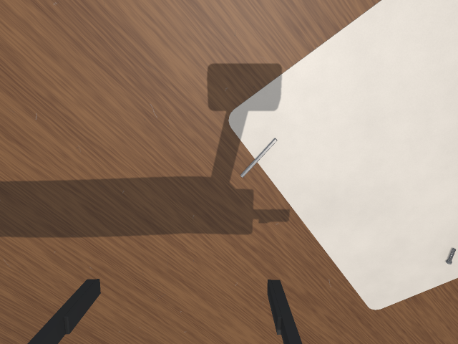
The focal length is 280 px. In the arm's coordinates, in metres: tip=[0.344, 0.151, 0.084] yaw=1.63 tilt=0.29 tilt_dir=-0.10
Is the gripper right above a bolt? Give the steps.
Bolt: pixel (451, 256)
Where the gripper would land: (206, 192)
Offset right in the picture ≈ 0.239 m
Offset up in the picture ≈ -0.061 m
Picture right, in the arm's axes = (cos(yaw), sin(yaw)) = (cos(1.63), sin(1.63)) = (-0.059, 0.998)
Picture up, in the arm's axes = (-sin(yaw), cos(yaw)) = (-0.998, -0.059)
Move = offset right · picture right + offset up · picture up = 0.239 · (-0.059, 0.998) + (-0.061) · (-0.998, -0.059) = (0.047, 0.242) m
Goal = tip + move = (0.344, 0.151) + (0.047, 0.242) = (0.391, 0.393) m
Length of the move = √(0.047² + 0.242²) = 0.247 m
Lined up (within 0.02 m)? 0.247 ≥ 0.02, so no
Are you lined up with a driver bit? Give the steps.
Driver bit: pixel (258, 157)
Where the gripper would land: (206, 192)
Offset right in the picture ≈ 0.046 m
Offset up in the picture ≈ 0.038 m
Picture right, in the arm's axes = (cos(yaw), sin(yaw)) = (cos(1.63), sin(1.63)) = (-0.059, 0.998)
Picture up, in the arm's axes = (-sin(yaw), cos(yaw)) = (-0.998, -0.059)
Move = offset right · picture right + offset up · picture up = 0.046 · (-0.059, 0.998) + 0.038 · (-0.998, -0.059) = (-0.041, 0.044) m
Goal = tip + move = (0.344, 0.151) + (-0.041, 0.044) = (0.303, 0.195) m
Length of the move = √((-0.041)² + 0.044²) = 0.060 m
Lined up (within 0.02 m)? 0.060 ≥ 0.02, so no
